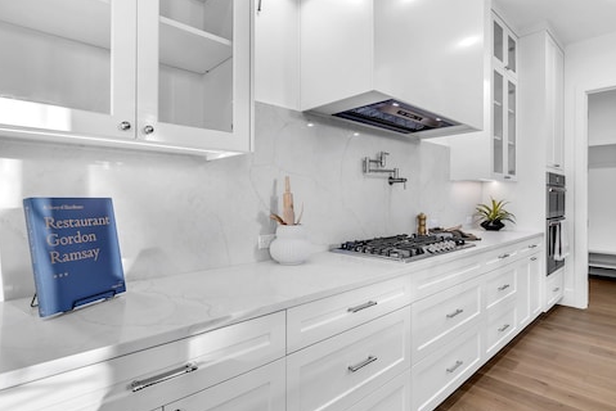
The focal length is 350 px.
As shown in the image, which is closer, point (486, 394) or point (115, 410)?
point (115, 410)

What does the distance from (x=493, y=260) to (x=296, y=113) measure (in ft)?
5.32

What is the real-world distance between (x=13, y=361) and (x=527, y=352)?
3.10 meters

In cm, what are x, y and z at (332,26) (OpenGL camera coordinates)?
(13, 90, -175)

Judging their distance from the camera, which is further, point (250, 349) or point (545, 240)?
point (545, 240)

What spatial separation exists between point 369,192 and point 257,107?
0.95 meters

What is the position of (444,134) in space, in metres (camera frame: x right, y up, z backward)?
(1.00, 0.52, -2.47)

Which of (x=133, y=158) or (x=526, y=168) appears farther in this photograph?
(x=526, y=168)

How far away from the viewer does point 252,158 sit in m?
1.72

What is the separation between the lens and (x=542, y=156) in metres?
3.30

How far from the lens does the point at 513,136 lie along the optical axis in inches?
138

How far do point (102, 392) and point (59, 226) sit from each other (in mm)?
497

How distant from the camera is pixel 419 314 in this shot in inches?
64.8

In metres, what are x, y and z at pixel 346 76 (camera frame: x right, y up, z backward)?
(0.19, 0.62, -1.68)

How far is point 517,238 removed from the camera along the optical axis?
264cm

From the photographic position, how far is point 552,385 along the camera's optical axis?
2.13 m

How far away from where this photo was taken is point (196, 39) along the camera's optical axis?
1272 mm

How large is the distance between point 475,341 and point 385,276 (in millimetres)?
1140

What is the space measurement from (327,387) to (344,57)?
1448mm

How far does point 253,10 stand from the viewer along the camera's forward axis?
1372 millimetres

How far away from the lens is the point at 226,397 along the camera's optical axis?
959 mm

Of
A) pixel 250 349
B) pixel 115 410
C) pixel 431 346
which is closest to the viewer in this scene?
pixel 115 410

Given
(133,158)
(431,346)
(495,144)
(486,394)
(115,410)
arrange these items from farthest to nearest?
1. (495,144)
2. (486,394)
3. (431,346)
4. (133,158)
5. (115,410)
